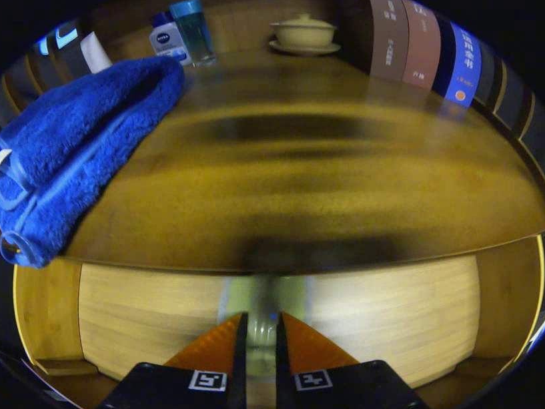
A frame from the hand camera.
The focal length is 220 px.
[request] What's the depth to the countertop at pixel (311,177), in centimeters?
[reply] 9.4 cm
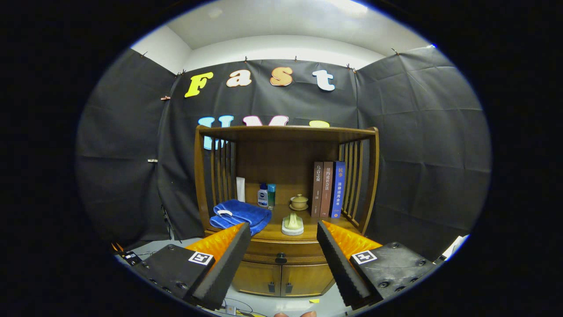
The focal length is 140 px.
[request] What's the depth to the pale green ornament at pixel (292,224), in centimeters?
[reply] 43.2 cm
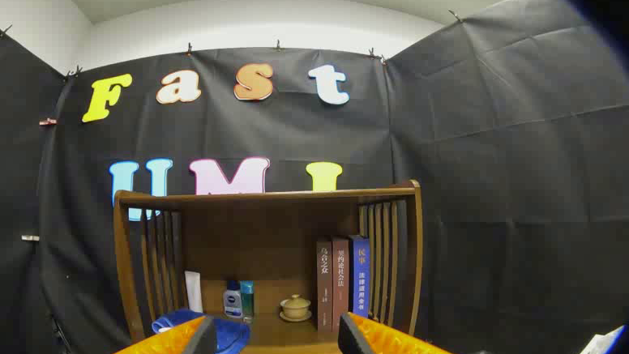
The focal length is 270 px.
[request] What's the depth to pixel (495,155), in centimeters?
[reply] 83.2 cm
